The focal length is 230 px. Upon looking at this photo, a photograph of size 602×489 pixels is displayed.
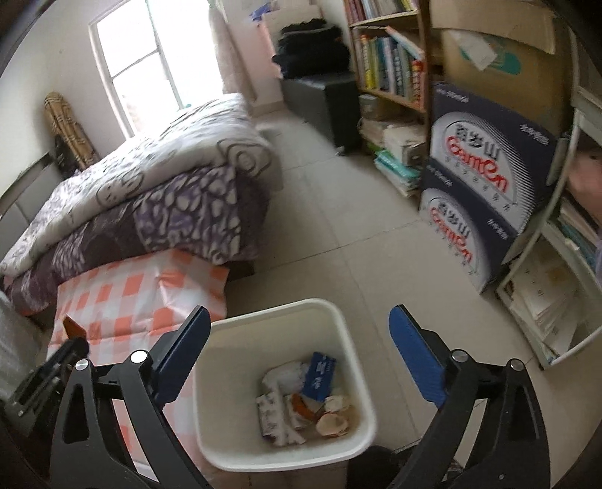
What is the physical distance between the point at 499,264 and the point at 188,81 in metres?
2.75

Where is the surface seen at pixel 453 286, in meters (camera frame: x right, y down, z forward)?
(0.426, 0.112, 0.545)

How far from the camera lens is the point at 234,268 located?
68.7cm

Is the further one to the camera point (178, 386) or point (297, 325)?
point (297, 325)

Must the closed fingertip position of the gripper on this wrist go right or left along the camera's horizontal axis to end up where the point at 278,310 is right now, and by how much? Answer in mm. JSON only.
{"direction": "left", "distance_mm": 33}

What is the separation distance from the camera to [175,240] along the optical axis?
500mm

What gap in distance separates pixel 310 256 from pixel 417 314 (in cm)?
36.3

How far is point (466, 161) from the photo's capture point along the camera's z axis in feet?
1.43

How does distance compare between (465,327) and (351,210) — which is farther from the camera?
(351,210)

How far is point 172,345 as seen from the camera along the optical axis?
7.5 cm

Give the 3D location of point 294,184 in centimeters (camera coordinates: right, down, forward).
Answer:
(-3.1, -28.0, 102.7)

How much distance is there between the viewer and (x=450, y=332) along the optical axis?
46.5cm

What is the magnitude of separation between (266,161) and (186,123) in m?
0.67

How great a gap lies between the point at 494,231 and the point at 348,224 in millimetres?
483

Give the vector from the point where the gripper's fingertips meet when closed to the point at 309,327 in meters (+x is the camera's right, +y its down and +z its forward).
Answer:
(0.011, 0.091, 0.224)

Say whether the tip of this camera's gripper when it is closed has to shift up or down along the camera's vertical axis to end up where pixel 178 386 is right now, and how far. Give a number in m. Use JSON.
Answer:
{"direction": "down", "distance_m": 0.018}

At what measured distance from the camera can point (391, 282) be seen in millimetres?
604

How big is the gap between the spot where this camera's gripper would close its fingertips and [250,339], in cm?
26.6

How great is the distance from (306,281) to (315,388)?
326 millimetres

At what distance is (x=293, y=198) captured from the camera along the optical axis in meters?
0.96

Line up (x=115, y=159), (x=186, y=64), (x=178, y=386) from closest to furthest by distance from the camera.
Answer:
(x=178, y=386) → (x=115, y=159) → (x=186, y=64)

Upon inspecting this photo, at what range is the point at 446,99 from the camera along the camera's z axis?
1.333 ft

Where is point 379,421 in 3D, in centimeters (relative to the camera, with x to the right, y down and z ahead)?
(16.7, 37.3, 37.2)

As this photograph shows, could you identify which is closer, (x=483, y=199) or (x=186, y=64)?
(x=483, y=199)

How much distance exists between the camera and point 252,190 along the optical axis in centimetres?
55.5

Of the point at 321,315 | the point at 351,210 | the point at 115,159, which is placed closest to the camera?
the point at 321,315

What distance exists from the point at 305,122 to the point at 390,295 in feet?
5.08
